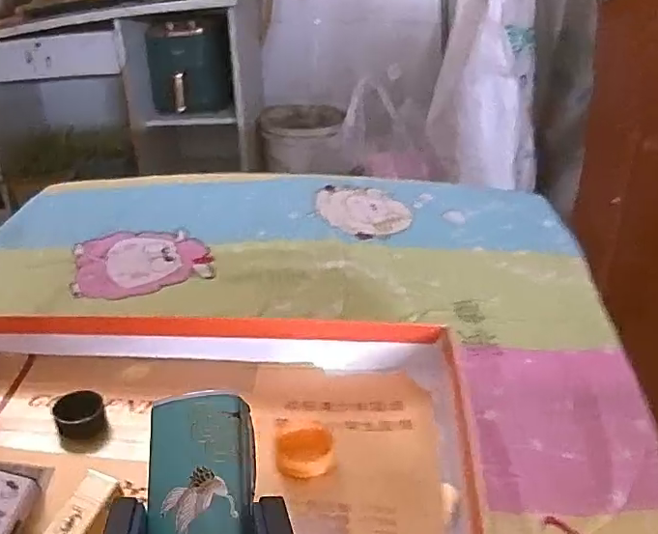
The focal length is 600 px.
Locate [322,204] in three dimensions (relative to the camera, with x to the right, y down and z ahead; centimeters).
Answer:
(-0.5, -5.7, 54.5)

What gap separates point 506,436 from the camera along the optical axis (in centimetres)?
30.9

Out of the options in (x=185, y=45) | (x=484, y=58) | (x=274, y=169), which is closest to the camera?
(x=484, y=58)

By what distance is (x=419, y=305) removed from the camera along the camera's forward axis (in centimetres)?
41.3

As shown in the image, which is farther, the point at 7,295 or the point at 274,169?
the point at 274,169

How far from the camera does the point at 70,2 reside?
4.838 feet

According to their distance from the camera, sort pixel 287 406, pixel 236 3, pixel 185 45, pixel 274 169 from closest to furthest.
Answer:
pixel 287 406
pixel 236 3
pixel 185 45
pixel 274 169

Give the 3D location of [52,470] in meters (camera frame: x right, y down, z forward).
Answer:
(-0.139, 0.103, 0.267)

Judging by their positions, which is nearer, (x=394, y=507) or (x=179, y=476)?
(x=179, y=476)

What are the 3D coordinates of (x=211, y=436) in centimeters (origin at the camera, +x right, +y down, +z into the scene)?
(-2.4, 3.6, 12.1)

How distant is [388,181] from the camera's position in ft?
1.96

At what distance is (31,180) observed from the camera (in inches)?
70.15

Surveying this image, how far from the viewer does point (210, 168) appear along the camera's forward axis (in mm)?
1836

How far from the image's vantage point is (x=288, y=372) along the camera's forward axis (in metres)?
0.34

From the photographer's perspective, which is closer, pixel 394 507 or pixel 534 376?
pixel 394 507

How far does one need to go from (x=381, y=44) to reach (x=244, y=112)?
58.8cm

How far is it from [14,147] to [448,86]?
1397 mm

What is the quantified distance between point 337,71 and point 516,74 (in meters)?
0.83

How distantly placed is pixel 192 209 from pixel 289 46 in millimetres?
1567

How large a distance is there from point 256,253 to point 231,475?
0.36m

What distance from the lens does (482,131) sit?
1.36 meters

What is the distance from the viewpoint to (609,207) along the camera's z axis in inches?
35.75

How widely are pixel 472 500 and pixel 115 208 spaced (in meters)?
0.44
